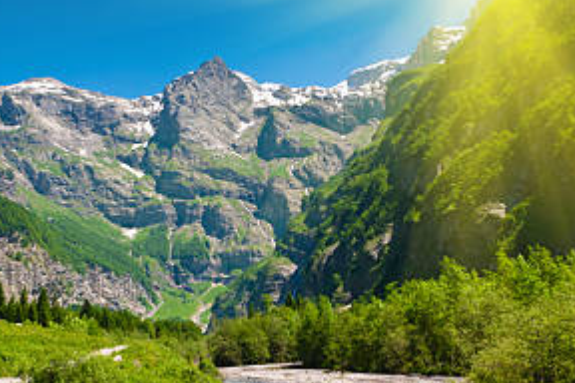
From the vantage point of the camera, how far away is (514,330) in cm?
4463

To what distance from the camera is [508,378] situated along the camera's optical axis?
41720mm

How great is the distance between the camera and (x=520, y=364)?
133ft

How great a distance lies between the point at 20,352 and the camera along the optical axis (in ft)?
167

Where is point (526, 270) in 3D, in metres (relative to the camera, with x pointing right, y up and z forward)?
(30.98, -11.00, 83.49)

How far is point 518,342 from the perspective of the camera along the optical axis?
4011cm

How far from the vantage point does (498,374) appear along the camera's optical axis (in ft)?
139

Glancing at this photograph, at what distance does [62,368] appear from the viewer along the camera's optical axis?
32.9 metres

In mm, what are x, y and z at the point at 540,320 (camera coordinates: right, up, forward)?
(15759, -8480, 39875)

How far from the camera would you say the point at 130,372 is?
165 ft

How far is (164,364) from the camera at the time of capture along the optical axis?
61.5 meters

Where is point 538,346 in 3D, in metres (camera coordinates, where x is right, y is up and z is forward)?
(15.17, -9.83, 38.48)
